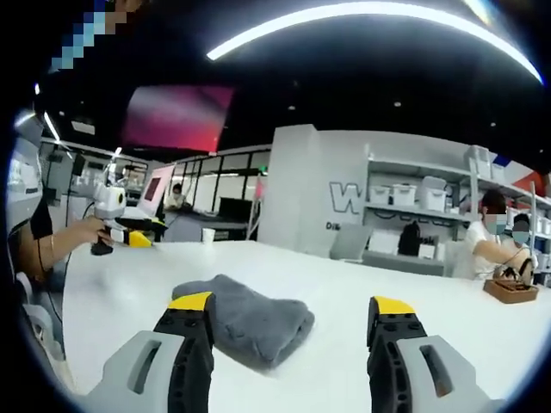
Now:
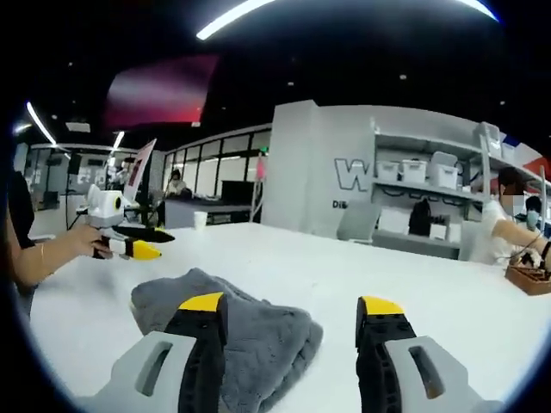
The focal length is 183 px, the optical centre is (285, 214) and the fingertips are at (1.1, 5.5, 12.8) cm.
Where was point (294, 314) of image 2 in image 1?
[295, 303]
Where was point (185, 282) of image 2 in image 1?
[216, 284]
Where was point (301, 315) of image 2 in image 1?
[300, 303]
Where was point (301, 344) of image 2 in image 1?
[300, 322]
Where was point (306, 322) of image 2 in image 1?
[303, 308]
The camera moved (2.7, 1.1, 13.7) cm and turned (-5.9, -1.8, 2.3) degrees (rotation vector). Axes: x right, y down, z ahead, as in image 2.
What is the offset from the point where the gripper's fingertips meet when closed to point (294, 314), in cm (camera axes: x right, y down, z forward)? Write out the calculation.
Same point in image 1: (295, 303)
Lens distortion: large, but it has little effect on this depth
Corrected for the turn = (295, 303) rotated by (5.9, 1.8, -2.3) degrees = (303, 280)
Disparity in y = 280 - 314 = -34 px
Pixels from centre = 280 - 214 = 66 px
Depth = (focal length * move down - pixels from centre * move ahead) / disparity = (183 * 1.1 - 66 * 13.7) / (-34) = (201.3 - 904.2) / (-34) = -702.9 / (-34) = 20.7 cm
Right of the camera ~ 1.2 cm
Down from the camera ~ 12.6 cm
From the fingertips = (right, down, depth) - fingertips = (1.2, 12.6, 20.7) - (1.1, 5.5, 12.8) = (0.1, 7.1, 7.9) cm
Between the fingers? no
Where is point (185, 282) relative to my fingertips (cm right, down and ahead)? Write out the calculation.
Same point in image 1: (216, 284)
Lens distortion: too large to triangulate
Depth ~ 26.0 cm
Right of the camera ~ -16.8 cm
Down from the camera ~ 11.4 cm
From the fingertips = (right, down, depth) - fingertips = (-16.8, 11.4, 26.0) - (1.1, 5.5, 12.8) = (-17.9, 5.9, 13.2) cm
Between the fingers? no
